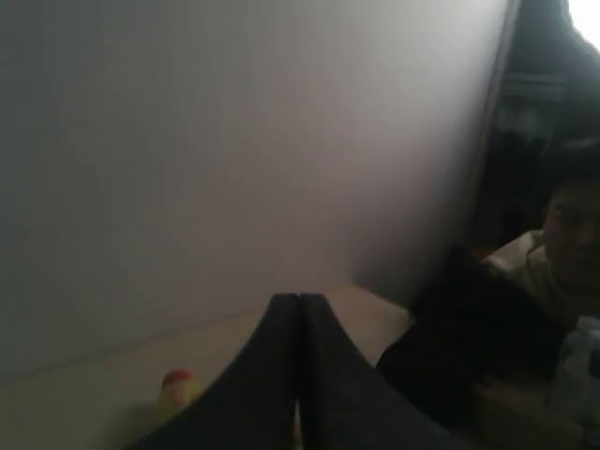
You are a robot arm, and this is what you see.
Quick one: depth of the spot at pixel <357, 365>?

~0.083 metres

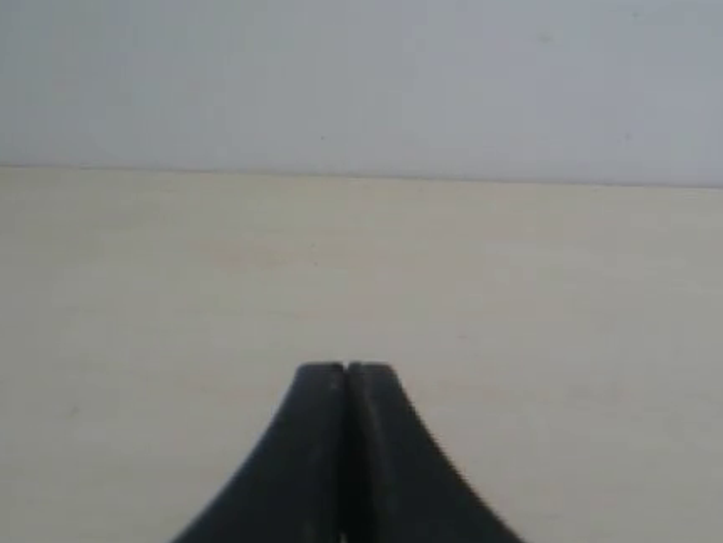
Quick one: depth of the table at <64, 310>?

~0.533 metres

